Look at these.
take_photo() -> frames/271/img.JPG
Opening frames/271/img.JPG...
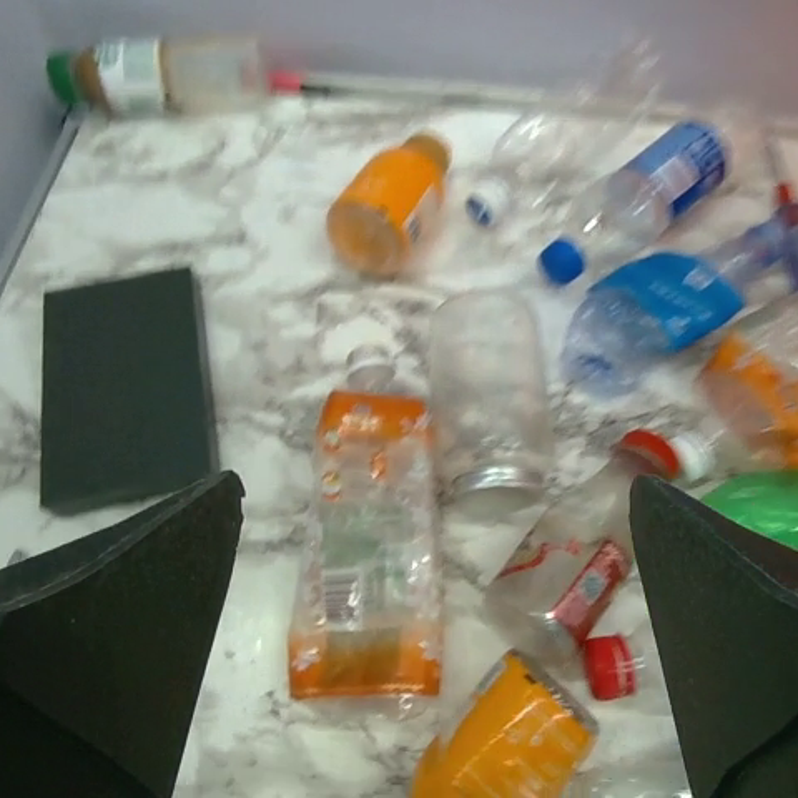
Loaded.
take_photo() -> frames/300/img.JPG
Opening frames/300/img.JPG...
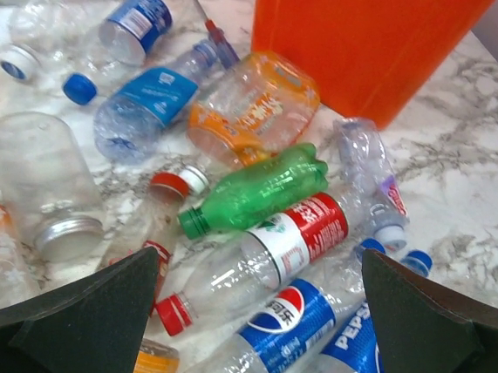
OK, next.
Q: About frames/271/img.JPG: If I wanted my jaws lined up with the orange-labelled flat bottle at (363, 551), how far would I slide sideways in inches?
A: 1.9 in left
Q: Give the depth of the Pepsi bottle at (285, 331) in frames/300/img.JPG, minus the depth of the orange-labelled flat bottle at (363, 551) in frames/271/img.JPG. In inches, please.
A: -3.3 in
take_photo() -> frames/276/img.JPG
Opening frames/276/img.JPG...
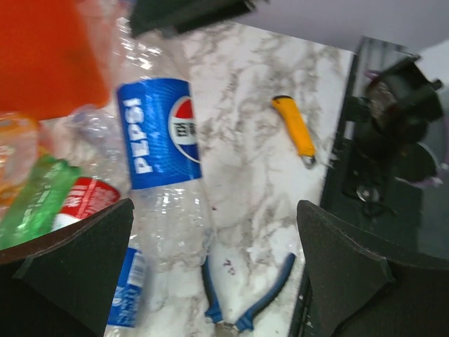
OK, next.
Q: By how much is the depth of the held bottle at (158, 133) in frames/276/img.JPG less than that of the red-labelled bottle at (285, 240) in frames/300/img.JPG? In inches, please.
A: 4.5 in
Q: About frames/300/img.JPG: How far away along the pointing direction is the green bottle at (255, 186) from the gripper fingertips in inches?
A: 6.2 in
